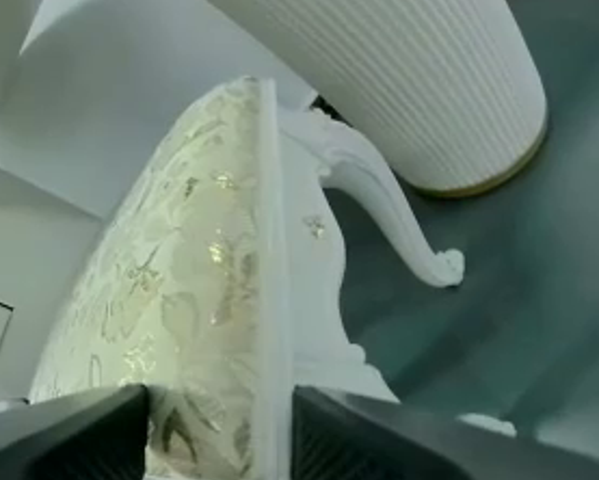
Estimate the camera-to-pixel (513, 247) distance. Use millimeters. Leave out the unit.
439
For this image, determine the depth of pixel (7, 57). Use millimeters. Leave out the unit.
420
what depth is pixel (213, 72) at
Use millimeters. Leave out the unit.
705
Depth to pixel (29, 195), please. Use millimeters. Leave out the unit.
398
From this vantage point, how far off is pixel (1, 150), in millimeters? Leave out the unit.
568
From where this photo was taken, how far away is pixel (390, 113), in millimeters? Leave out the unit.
436
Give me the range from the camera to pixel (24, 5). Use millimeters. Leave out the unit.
371
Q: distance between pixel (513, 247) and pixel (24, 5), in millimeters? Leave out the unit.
887
